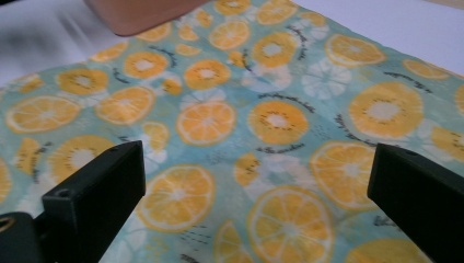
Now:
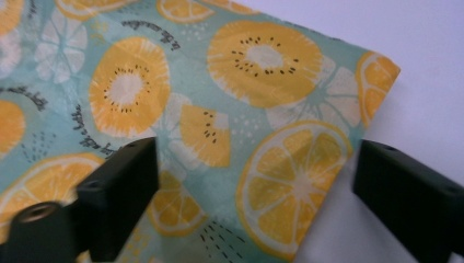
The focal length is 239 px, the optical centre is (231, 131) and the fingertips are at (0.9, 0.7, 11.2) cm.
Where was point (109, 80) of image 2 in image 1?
[368, 104]
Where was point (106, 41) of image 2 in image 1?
[368, 81]
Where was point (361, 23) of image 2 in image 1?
out of view
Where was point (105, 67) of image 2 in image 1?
[365, 96]
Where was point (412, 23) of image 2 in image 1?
out of view
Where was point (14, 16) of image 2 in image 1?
[286, 58]
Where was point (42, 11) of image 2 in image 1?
[309, 58]
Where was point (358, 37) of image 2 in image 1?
out of view
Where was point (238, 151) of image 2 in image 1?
out of view
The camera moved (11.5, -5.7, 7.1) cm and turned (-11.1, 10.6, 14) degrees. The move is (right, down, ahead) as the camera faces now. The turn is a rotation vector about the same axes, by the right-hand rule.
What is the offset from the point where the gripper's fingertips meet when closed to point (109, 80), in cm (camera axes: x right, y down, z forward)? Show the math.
In image 1: (368, 104)
Lens distortion: small
Corrected for the turn = (368, 104) rotated by (11.1, -10.6, -14) degrees = (305, 33)
Shift in x = 305 - 109 = 196 px
Pixels from centre = 305 - 231 = 74 px
Depth = (focal length * move right - pixels from centre * move ahead) / shift = (239 * 11.5 - 74 * 7.1) / 196 = (2748.5 - 525.4) / 196 = 2223.1 / 196 = 11.3 cm
Right of the camera = (x - centre x) * depth / focal length = (109 - 231) * 11.3 / 239 = -5.8 cm
Down from the camera = (y - centre y) * depth / focal length = (80 - 131) * 11.3 / 239 = -2.4 cm
Offset = (right, down, depth) - fingertips = (-5.8, -2.4, 11.3) - (0.9, 0.7, 11.2) = (-6.7, -3.1, 0.1) cm
Would closing now pinch that exact spot? no
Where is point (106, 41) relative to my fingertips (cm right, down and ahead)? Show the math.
In image 1: (368, 81)
Lens distortion: small
Corrected for the turn = (368, 81) rotated by (11.1, -10.6, -14) degrees = (301, 10)
Shift in x = 301 - 106 = 195 px
Pixels from centre = 301 - 231 = 70 px
Depth = (focal length * move right - pixels from centre * move ahead) / shift = (239 * 11.5 - 70 * 7.1) / 195 = (2748.5 - 497) / 195 = 2251.5 / 195 = 11.5 cm
Right of the camera = (x - centre x) * depth / focal length = (106 - 231) * 11.5 / 239 = -6.0 cm
Down from the camera = (y - centre y) * depth / focal length = (41 - 131) * 11.5 / 239 = -4.3 cm
Offset = (right, down, depth) - fingertips = (-6.0, -4.3, 11.5) - (0.9, 0.7, 11.2) = (-6.9, -5.0, 0.3) cm
Would closing now pinch that exact spot? no
